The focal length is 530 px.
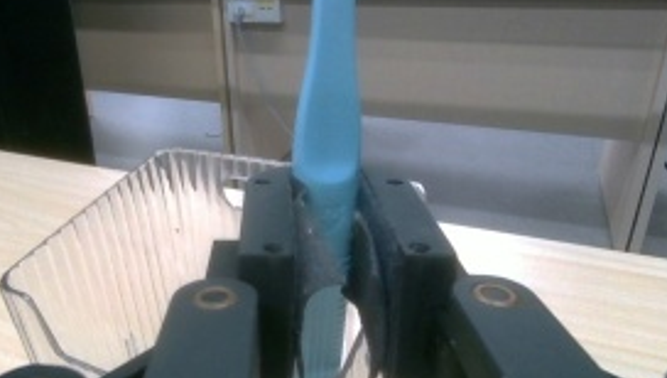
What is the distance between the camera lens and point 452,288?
7.5 centimetres

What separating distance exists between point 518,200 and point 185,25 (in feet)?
4.066

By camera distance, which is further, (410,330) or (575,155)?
(575,155)

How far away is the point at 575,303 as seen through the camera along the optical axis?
316 mm

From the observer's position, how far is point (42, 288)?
16.0 centimetres

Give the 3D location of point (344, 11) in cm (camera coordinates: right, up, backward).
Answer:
(0.1, 2.7, -8.2)

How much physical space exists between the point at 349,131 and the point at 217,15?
60.44 inches

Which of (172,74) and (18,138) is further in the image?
(172,74)

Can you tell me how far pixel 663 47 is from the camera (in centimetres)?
128.4

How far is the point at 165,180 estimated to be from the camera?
0.217 meters

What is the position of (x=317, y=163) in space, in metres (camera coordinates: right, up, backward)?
(-0.003, 0.004, -0.087)

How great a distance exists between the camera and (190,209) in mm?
223

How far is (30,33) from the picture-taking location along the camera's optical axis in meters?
1.065

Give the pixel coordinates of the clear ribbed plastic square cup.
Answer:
[109,276]

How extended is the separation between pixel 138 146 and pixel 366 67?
123.3cm

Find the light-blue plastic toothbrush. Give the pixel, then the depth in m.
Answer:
(334, 67), 0.084 m

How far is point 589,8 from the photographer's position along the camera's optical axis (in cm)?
128.1

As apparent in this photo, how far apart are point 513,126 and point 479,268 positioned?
119.9 cm

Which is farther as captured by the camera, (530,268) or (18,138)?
(18,138)
